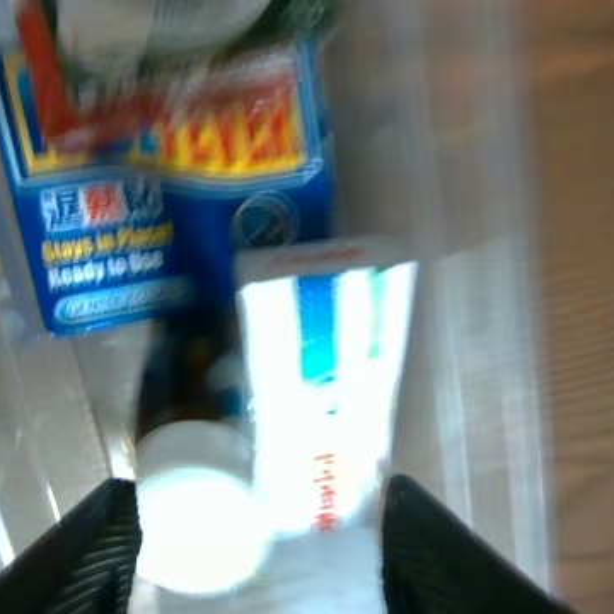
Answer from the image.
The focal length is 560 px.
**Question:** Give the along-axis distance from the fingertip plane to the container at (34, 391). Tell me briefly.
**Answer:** Approximately 4.2 inches.

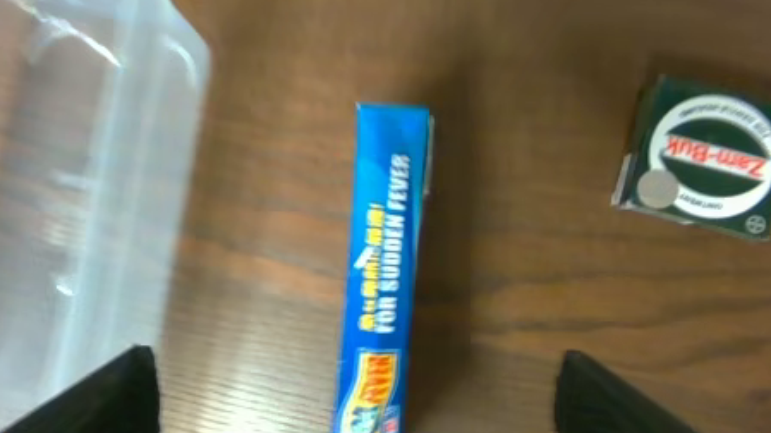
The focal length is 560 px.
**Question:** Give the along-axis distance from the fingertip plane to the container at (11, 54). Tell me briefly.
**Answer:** Approximately 9.6 inches.

